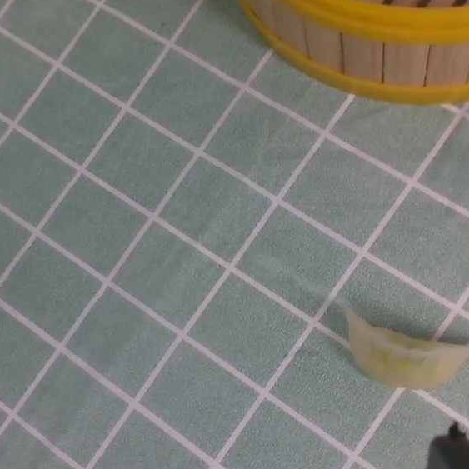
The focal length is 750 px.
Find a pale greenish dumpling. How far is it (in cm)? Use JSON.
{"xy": [404, 357], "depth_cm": 31.0}
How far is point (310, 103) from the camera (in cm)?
36.9
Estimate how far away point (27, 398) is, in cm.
37.2
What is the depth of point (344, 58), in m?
0.340
